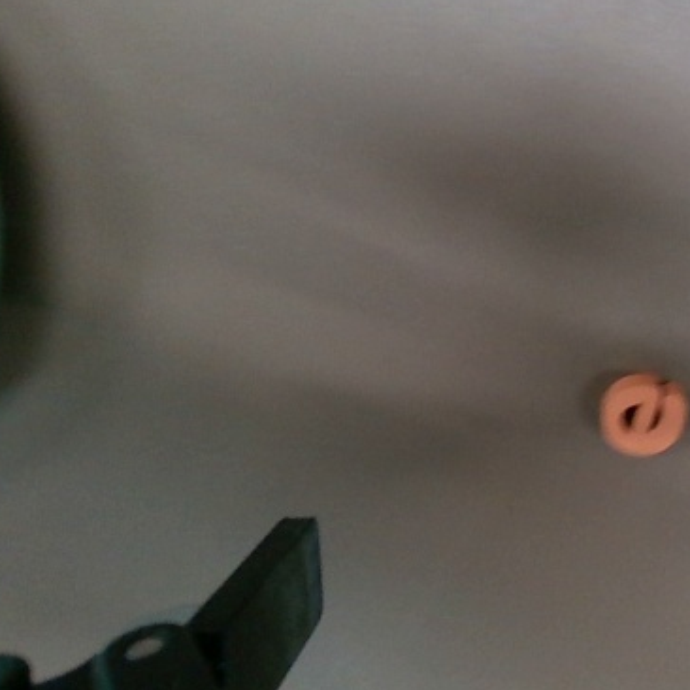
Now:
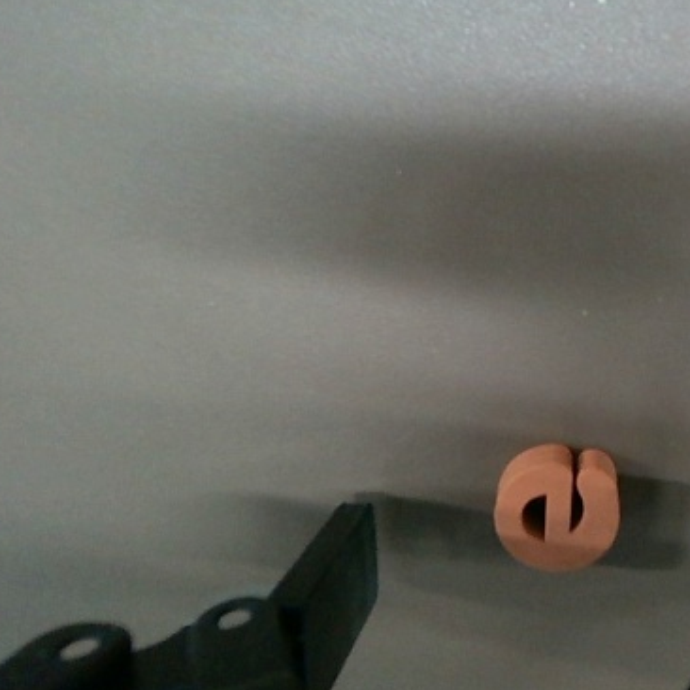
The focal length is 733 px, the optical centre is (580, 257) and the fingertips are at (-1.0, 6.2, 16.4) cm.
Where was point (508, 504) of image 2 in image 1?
[614, 407]
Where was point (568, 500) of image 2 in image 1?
[653, 409]
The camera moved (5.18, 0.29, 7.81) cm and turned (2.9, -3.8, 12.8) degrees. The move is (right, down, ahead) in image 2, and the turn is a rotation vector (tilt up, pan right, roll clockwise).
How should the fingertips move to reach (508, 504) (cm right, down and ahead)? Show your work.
In image 1: (614, 407)
Lens distortion: small
With the camera's turn undone = (614, 407) rotated by (-2.9, 3.8, -12.8) degrees = (700, 430)
Parallax in x = 700 - 508 = 192 px
Pixels from centre = 700 - 580 = 120 px
Depth = (focal length * move right - pixels from centre * move ahead) / parallax = (733 * 5.18 - 120 * 7.81) / 192 = (3796.94 - 937.2) / 192 = 2859.74 / 192 = 14.9 cm
Right of the camera = (x - centre x) * depth / focal length = (508 - 580) * 14.9 / 733 = -1.5 cm
Down from the camera = (y - centre y) * depth / focal length = (504 - 257) * 14.9 / 733 = 5.0 cm
From the fingertips = (right, down, depth) - fingertips = (-1.5, 5.0, 14.9) - (-1.0, 6.2, 16.4) = (-0.5, -1.2, -1.5) cm
Between the fingers? maybe
